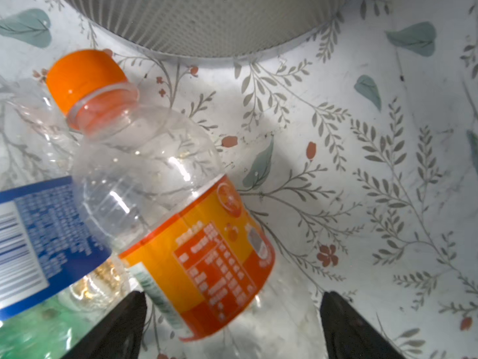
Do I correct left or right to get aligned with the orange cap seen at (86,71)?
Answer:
Left, that's it.
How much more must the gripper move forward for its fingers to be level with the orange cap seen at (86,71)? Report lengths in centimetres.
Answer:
Approximately 4.0 centimetres.
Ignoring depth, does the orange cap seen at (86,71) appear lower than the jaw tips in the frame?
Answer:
No.
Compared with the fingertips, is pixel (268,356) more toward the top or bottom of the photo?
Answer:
Pixel (268,356) is closer to the bottom edge than the fingertips.
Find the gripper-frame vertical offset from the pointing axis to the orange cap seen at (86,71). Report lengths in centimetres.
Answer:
Move 8.5 centimetres up.
